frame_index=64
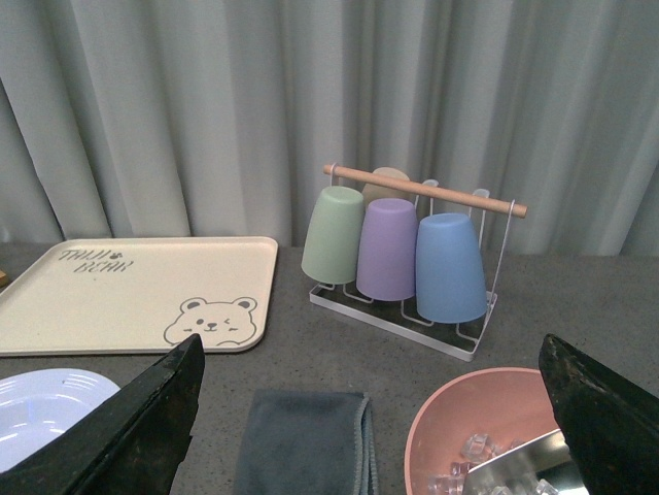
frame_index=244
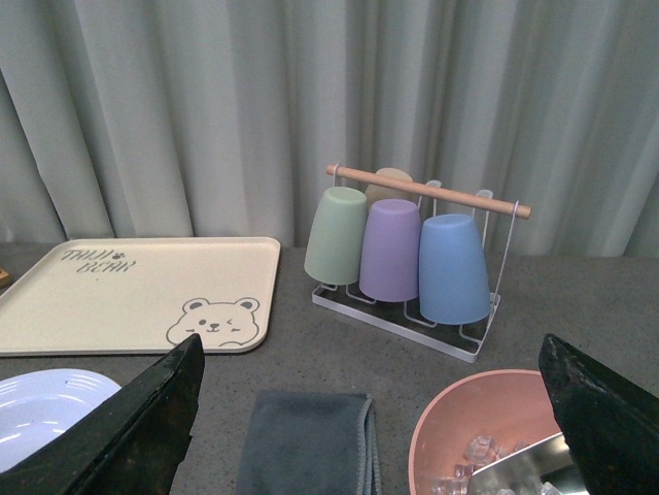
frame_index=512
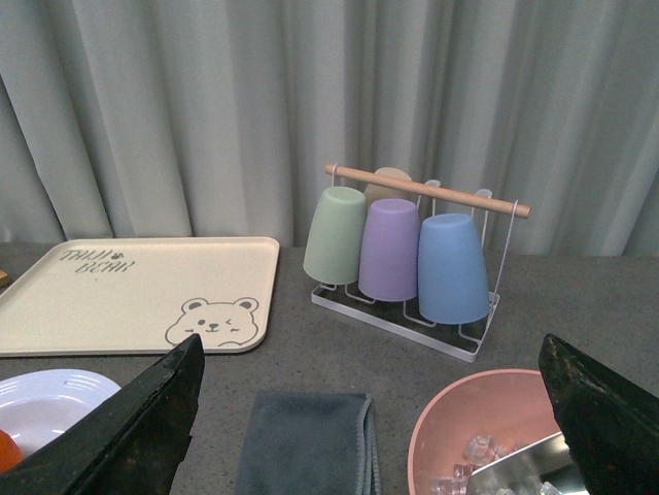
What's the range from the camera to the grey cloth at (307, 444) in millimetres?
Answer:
It's roughly 372 mm from the lens.
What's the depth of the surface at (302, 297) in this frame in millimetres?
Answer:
The depth is 581 mm.
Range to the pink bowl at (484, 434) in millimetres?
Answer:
The pink bowl at (484, 434) sits about 345 mm away.
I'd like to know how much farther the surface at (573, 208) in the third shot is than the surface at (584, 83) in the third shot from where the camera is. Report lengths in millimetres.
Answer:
Roughly 111 mm farther from the camera.
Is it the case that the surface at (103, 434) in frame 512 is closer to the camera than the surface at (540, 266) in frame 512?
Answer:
yes
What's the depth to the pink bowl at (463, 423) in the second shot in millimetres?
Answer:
338 mm.
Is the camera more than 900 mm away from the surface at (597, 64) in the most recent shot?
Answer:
no
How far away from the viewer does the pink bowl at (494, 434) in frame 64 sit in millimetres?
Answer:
I'd say 349 mm.
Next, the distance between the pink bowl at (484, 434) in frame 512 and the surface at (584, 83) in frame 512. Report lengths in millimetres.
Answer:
Around 509 mm.
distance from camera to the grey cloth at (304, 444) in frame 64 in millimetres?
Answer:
It's roughly 372 mm from the lens.
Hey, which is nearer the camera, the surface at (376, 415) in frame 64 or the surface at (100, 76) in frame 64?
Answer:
The surface at (376, 415) in frame 64 is closest.
